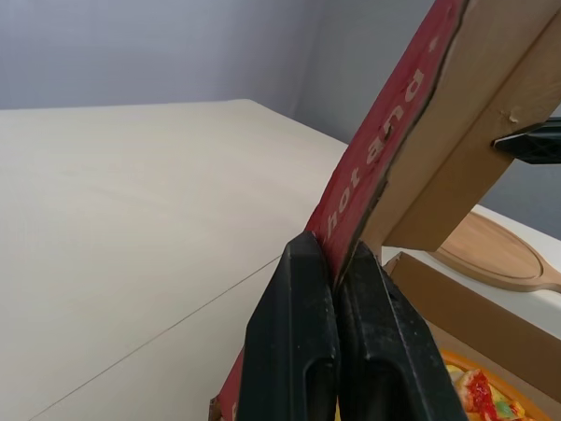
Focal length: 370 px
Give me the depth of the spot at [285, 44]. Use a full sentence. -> The z-distance from the camera to the spot at [285, 44] is 32.9 inches.
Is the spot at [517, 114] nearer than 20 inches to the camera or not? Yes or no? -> yes
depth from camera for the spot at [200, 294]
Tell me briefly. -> The scene depth at the spot at [200, 294] is 10.6 inches.
